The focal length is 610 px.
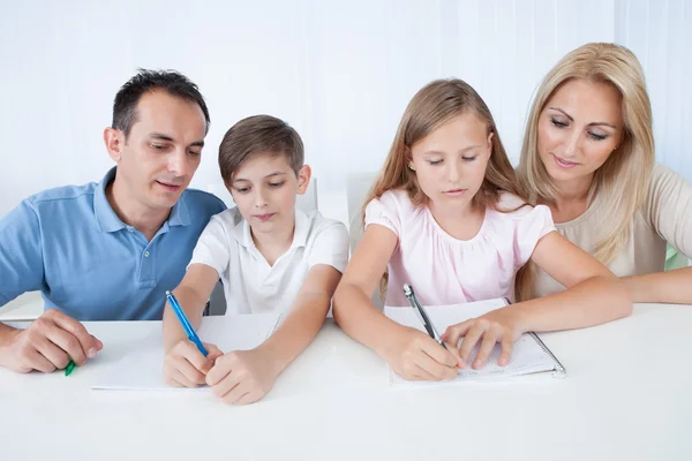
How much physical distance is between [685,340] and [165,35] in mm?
3537

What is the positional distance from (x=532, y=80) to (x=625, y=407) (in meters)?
3.52

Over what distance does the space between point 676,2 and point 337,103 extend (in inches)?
88.7

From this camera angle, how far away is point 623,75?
1361 mm

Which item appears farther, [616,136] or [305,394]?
[616,136]

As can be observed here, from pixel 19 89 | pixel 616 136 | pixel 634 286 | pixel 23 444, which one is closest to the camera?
pixel 23 444

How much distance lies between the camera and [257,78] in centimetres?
378

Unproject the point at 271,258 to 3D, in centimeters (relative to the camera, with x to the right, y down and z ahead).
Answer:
(-18, 7, 147)

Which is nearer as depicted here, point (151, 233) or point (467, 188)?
point (467, 188)

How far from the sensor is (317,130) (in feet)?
12.8

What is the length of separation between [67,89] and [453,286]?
3.32 metres

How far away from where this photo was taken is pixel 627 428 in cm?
73

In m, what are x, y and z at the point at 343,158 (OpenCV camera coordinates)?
(-0.02, -0.47, 3.95)

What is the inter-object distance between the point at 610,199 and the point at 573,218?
0.10 meters

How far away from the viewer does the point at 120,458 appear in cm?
70

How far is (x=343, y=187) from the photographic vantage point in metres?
3.97

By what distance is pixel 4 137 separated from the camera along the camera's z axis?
12.8 feet

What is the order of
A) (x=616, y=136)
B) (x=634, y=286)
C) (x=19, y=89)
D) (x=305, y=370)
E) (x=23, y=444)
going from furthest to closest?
(x=19, y=89)
(x=616, y=136)
(x=634, y=286)
(x=305, y=370)
(x=23, y=444)

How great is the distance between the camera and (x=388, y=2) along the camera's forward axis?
3.75 metres

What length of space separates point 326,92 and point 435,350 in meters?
3.15

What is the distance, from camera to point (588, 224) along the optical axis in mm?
1512

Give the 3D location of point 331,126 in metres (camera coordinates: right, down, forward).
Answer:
(-0.09, -0.67, 3.91)

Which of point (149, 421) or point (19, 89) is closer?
point (149, 421)
